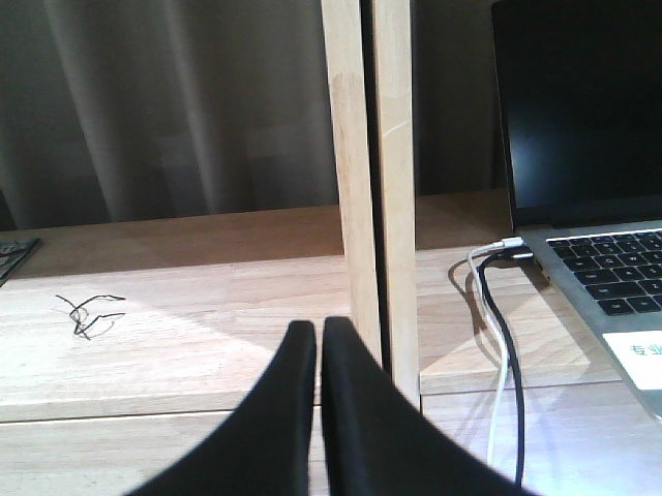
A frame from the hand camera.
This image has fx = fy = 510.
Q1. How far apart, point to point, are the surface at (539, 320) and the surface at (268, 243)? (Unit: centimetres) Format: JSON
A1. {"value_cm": 27.2}

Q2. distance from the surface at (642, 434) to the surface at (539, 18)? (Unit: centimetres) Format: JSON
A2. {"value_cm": 36.3}

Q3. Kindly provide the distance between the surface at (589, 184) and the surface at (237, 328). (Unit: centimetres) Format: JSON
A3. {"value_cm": 34.7}

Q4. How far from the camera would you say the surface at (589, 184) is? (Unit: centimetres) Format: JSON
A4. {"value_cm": 48.2}

